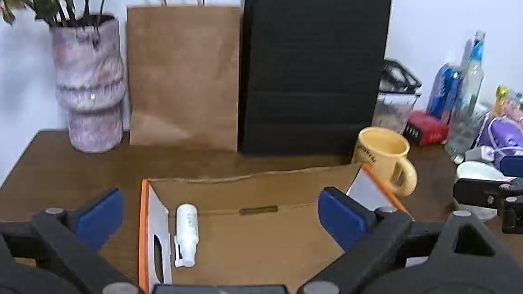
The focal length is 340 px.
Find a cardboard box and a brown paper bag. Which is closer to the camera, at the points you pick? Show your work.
Cardboard box: pixel (260, 233), depth ~ 45.4 cm
Brown paper bag: pixel (181, 50), depth ~ 60.2 cm
Depths: 45.4 < 60.2
Answer: cardboard box
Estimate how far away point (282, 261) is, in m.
0.407
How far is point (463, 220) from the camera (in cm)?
7.8
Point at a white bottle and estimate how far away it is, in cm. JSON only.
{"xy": [186, 214], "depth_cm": 44.5}
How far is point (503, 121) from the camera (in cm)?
59.2
